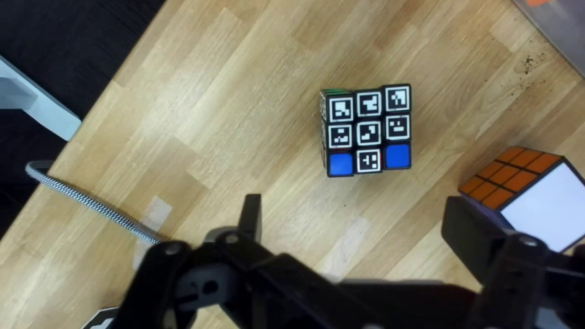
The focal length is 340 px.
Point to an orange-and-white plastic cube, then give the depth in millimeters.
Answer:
[534,197], 226 millimeters

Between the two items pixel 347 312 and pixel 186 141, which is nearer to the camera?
pixel 347 312

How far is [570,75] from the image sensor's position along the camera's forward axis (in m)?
0.257

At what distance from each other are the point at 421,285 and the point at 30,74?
1.228m

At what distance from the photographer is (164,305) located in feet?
0.275

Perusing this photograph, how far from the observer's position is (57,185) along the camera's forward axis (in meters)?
0.285

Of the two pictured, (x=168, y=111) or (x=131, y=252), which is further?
(x=131, y=252)

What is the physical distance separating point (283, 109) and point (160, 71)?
0.339 ft

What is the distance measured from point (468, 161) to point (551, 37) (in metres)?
0.107

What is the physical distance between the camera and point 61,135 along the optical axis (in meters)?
0.976

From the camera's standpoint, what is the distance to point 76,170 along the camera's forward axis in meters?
0.288

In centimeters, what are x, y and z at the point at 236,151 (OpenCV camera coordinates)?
(-4.7, -1.2, 27.9)

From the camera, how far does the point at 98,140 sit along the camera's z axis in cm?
28.2

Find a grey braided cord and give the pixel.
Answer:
(94, 205)

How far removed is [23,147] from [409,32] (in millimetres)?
1150

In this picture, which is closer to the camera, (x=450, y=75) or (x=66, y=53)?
(x=450, y=75)

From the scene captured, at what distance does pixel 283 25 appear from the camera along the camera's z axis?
0.851ft

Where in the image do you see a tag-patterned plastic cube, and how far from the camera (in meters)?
[369, 133], 0.218 meters

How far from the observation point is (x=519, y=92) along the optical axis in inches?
10.32

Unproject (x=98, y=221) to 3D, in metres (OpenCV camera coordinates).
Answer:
(-0.171, 0.048, 0.294)
